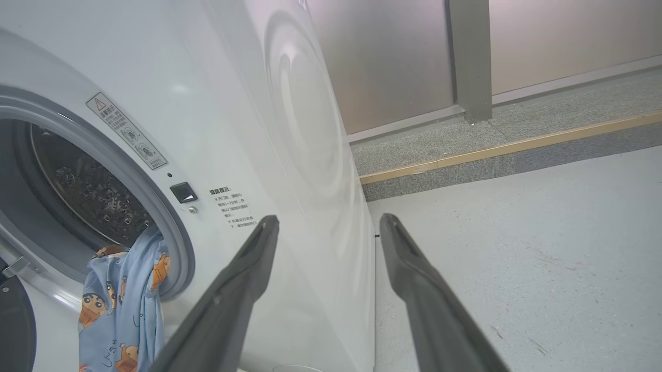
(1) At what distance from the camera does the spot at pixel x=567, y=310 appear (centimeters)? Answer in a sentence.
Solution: The spot at pixel x=567, y=310 lies at roughly 46.0 cm from the camera.
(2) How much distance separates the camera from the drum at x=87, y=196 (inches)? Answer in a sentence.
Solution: The drum at x=87, y=196 lies at roughly 18.0 in from the camera.
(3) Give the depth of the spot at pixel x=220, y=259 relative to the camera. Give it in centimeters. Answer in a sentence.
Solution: The camera is separated from the spot at pixel x=220, y=259 by 31.7 cm.
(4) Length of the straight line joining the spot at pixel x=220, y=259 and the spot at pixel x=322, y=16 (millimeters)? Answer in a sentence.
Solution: The Euclidean distance from the spot at pixel x=220, y=259 to the spot at pixel x=322, y=16 measures 956 mm.
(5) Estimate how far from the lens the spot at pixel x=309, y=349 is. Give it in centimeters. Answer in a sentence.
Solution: From the lens, the spot at pixel x=309, y=349 is about 36.7 cm away.
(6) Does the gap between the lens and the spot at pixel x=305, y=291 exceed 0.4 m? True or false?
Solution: False.
